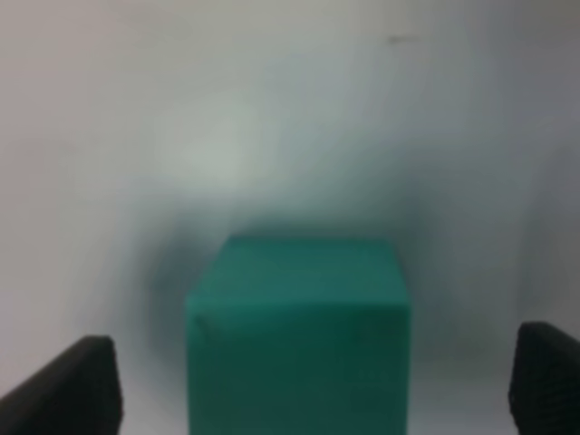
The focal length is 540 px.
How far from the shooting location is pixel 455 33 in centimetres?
12.3

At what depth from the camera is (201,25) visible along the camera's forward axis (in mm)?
127

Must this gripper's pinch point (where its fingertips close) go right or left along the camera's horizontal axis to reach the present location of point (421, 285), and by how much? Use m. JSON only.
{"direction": "right", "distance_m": 0.028}

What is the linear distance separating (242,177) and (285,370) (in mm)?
51

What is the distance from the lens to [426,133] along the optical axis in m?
0.127

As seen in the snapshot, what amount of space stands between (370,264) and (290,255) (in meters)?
0.019

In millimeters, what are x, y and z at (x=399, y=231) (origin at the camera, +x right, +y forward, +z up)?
(27, 133, -3)

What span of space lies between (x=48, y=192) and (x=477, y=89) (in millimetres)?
106

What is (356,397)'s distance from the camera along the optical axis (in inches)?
3.95

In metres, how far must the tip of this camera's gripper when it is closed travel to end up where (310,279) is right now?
0.021

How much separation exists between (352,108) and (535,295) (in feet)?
0.205

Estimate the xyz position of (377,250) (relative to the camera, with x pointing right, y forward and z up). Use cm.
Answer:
(2.1, 13.0, -0.7)

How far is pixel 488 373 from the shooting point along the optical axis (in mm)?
136

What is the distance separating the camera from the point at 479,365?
136 millimetres

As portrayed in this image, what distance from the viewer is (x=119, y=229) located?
0.137 meters

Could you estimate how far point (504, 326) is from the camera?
0.134m

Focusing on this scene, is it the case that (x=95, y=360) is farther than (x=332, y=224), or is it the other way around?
(x=332, y=224)

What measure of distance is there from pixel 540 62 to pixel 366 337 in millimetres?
74

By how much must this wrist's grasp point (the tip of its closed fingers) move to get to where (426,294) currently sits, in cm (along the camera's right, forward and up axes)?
(2.9, 1.5, 1.3)

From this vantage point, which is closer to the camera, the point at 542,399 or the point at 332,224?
the point at 542,399

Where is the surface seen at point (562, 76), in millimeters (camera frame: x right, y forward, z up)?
(61, 122, 32)

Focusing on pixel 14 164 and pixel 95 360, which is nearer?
pixel 95 360

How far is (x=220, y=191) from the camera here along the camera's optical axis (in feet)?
0.438

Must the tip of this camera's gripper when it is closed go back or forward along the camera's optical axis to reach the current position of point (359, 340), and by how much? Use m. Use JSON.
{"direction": "back", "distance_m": 0.022}
